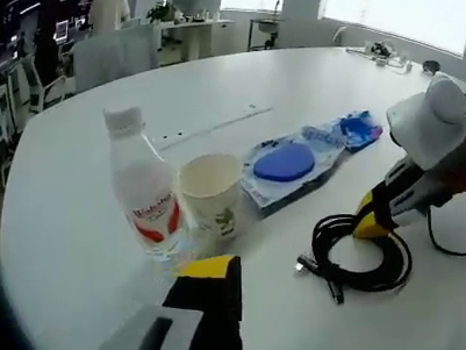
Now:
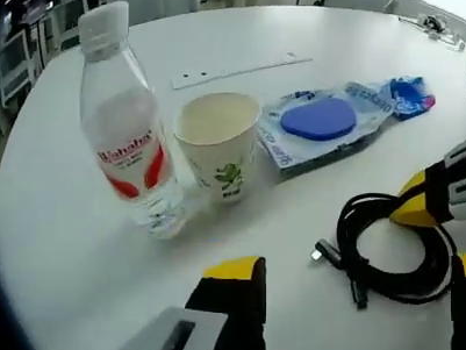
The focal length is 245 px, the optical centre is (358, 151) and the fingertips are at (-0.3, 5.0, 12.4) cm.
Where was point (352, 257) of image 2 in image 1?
[326, 264]
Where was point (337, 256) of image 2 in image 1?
[315, 265]
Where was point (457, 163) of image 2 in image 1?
[394, 181]
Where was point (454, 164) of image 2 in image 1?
[392, 182]
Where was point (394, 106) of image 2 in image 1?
[346, 141]
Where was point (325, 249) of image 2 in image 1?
[305, 261]
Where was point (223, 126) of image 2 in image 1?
[218, 180]
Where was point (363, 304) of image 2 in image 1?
[340, 298]
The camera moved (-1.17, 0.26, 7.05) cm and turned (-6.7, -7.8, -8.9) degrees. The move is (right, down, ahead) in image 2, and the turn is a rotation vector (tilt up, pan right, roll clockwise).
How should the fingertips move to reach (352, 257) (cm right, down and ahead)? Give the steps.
In image 1: (326, 264)
Lens distortion: too large to triangulate
Estimated depth ≈ 17.6 cm
Right of the camera ≈ -0.5 cm
Down from the camera ≈ 8.2 cm
From the fingertips = (right, down, depth) - fingertips = (-0.5, 8.2, 17.6) - (-0.3, 5.0, 12.4) = (-0.2, 3.2, 5.2) cm
Between the fingers? no
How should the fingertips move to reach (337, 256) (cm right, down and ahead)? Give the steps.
In image 1: (315, 265)
Lens distortion: too large to triangulate
Estimated depth ≈ 18.1 cm
Right of the camera ≈ -1.7 cm
Down from the camera ≈ 8.3 cm
From the fingertips = (right, down, depth) - fingertips = (-1.7, 8.3, 18.1) - (-0.3, 5.0, 12.4) = (-1.4, 3.3, 5.7) cm
Between the fingers? no
